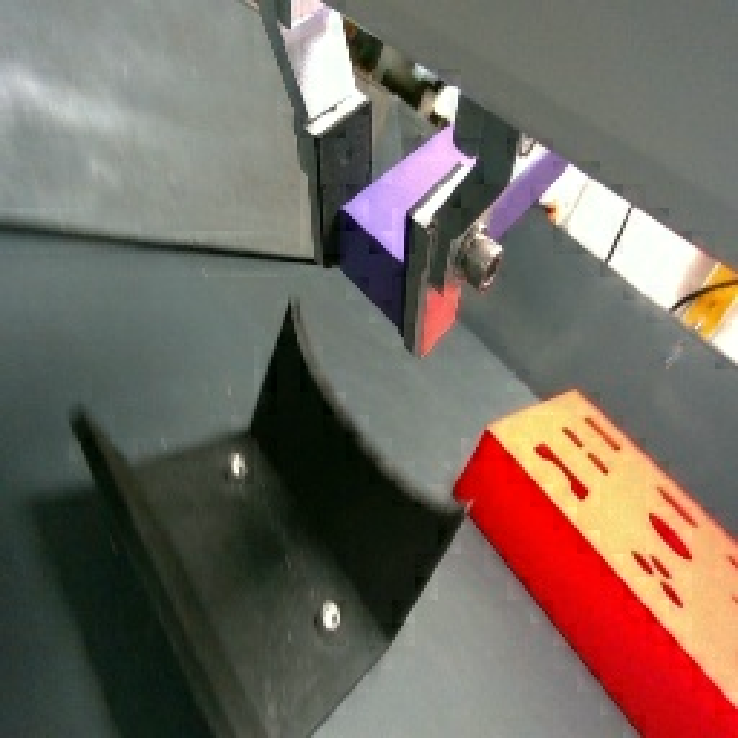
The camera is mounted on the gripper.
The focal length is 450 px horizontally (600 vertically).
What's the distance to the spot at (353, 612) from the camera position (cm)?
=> 21.3 centimetres
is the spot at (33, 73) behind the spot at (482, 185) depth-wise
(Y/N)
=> Y
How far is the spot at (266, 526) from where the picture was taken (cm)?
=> 22.3 centimetres
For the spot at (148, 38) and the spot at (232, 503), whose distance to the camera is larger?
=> the spot at (148, 38)
